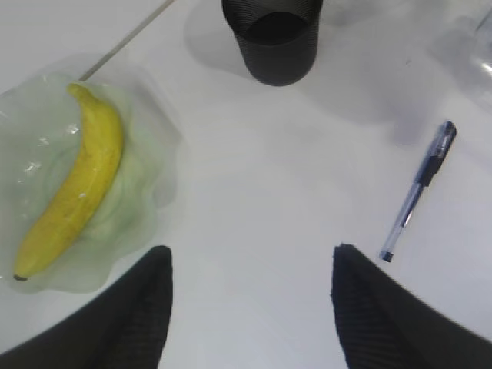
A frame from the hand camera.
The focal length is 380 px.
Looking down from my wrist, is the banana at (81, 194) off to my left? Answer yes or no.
yes
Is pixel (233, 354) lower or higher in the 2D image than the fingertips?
lower
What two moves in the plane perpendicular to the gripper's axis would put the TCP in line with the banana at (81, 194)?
169 millimeters to the left; 85 millimeters down
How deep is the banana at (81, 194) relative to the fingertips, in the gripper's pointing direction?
245 millimeters
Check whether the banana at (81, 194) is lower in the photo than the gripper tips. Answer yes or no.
no
